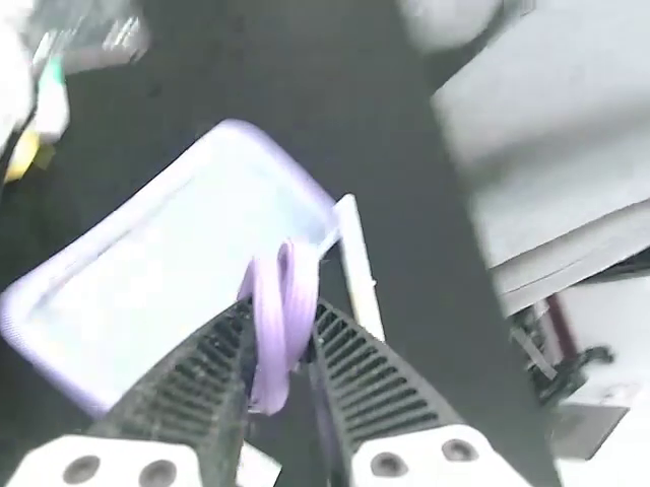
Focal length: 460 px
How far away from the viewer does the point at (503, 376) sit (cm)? Around 48.9 centimetres.
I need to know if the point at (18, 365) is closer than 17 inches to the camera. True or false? True.
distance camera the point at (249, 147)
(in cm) The camera is 39.0 centimetres from the point at (249, 147).
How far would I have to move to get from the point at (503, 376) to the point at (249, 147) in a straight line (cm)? Estimated: 35.3 centimetres.
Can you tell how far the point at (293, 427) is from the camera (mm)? The camera is 345 millimetres from the point at (293, 427).
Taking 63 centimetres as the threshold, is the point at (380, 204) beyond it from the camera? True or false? False.
